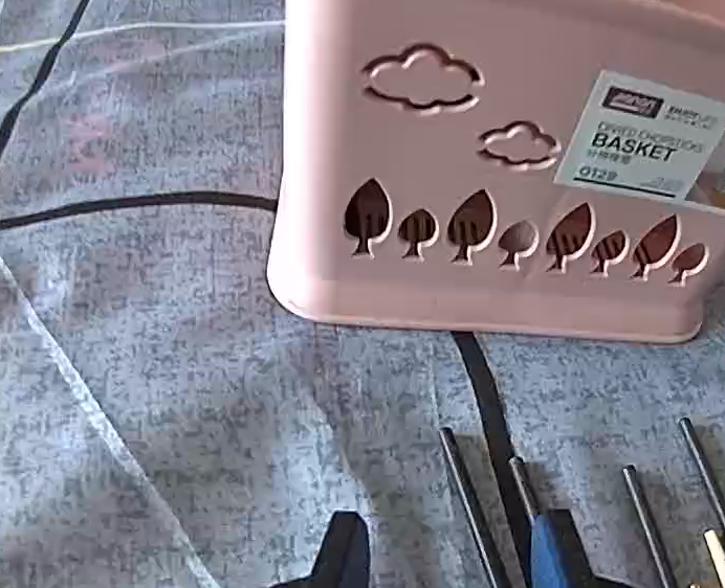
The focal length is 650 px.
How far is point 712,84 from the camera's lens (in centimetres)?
12.7

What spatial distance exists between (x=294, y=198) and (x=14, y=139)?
0.145m

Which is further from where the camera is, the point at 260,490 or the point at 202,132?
the point at 202,132

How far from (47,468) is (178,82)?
17.9 cm

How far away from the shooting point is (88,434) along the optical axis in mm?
149

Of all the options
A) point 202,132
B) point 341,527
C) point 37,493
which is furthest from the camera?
point 202,132

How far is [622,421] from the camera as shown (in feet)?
0.551

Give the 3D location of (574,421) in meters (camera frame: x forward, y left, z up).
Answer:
(0.166, -0.057, -0.034)

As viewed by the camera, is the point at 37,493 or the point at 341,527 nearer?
the point at 341,527

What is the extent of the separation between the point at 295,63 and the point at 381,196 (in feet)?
0.136

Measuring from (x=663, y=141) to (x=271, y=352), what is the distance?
114mm

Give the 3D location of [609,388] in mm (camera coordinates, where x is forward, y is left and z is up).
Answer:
(175, -71, -27)

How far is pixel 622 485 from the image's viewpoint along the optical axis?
0.154 m

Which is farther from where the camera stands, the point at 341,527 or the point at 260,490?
the point at 260,490

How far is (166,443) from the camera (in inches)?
5.92

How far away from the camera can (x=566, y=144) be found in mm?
144

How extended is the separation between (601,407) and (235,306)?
0.356ft

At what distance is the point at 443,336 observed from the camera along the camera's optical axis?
0.184 metres

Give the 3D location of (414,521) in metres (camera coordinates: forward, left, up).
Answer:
(0.144, -0.011, -0.053)

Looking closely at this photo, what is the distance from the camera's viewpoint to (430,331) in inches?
7.29

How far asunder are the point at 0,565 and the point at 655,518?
0.165 m

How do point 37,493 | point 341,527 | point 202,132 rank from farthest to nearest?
1. point 202,132
2. point 37,493
3. point 341,527

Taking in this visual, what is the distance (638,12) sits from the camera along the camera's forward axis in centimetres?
11.5
